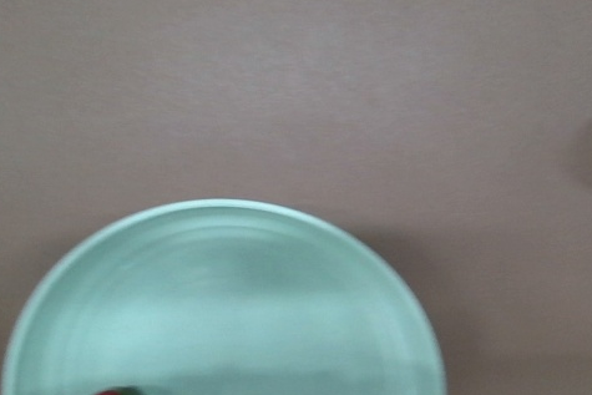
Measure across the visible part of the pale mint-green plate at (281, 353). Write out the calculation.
Actual span ~ 19.4 cm
Edge pixels: (4, 374), (443, 374)
Span in the image = 443 - 4 = 439 px
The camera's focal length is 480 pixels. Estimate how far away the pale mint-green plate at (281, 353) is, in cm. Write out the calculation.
Distance = focal length * actual span / span in the image = 480 * 19.4 / 439 = 21.2 cm
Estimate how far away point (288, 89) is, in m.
0.217
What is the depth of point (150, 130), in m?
0.218
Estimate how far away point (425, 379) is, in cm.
22.4
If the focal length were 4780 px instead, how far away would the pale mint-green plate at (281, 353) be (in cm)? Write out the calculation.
Distance = focal length * actual span / span in the image = 4780 * 19.4 / 439 = 211.2 cm
